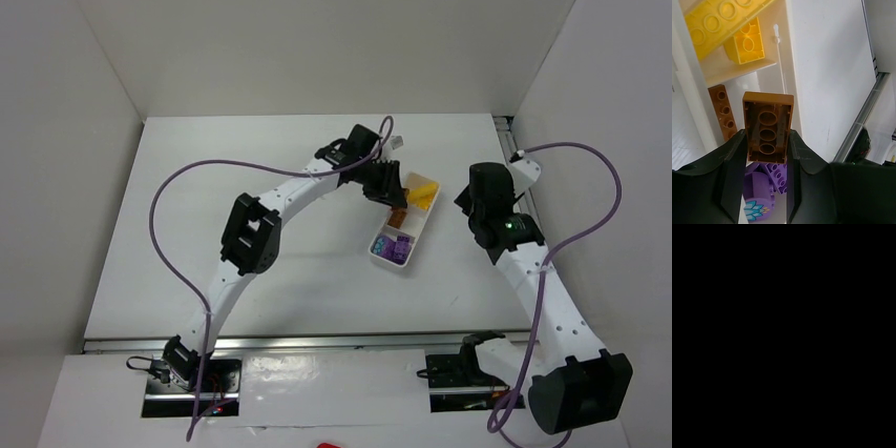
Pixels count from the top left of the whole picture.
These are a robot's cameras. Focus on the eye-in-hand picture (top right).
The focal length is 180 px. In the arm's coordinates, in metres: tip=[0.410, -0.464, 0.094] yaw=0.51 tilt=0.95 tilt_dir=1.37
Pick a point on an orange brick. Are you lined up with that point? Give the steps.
Orange brick: at (767, 122)
Where the gripper would land if lowered straight down: (728, 120)
Gap right in the image ≈ -0.013 m (as if seen from straight overhead; perspective puts the point's pixel right of the landing spot)
Gap up in the image ≈ 0.016 m
Image right, in the arm's axes = (cos(yaw), sin(yaw)) = (cos(0.51), sin(0.51)) = (0.873, 0.488)
Image up, in the arm's axes = (-sin(yaw), cos(yaw)) = (-0.488, 0.873)
Move = gap right × image right + gap up × image up = -0.013 × (0.873, 0.488) + 0.016 × (-0.488, 0.873) = (-0.019, 0.008) m
New position = tip + move = (0.410, -0.464) + (-0.019, 0.008) = (0.391, -0.456) m
Length of the move = √((-0.019)² + 0.008²) = 0.021 m
Lined up (within 0.02 m)? 0.021 ≥ 0.02, so no
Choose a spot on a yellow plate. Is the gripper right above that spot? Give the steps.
Yellow plate: at (717, 19)
Where the gripper would land if lowered straight down: (728, 120)
Gap right in the image ≈ -0.017 m
Gap up in the image ≈ 0.090 m
Image right, in the arm's axes = (cos(yaw), sin(yaw)) = (cos(0.51), sin(0.51)) = (0.873, 0.488)
Image up, in the arm's axes = (-sin(yaw), cos(yaw)) = (-0.488, 0.873)
Move = gap right × image right + gap up × image up = -0.017 × (0.873, 0.488) + 0.090 × (-0.488, 0.873) = (-0.059, 0.070) m
New position = tip + move = (0.410, -0.464) + (-0.059, 0.070) = (0.351, -0.394) m
Length of the move = √((-0.059)² + 0.070²) = 0.092 m
Lined up (within 0.02 m)? 0.092 ≥ 0.02, so no
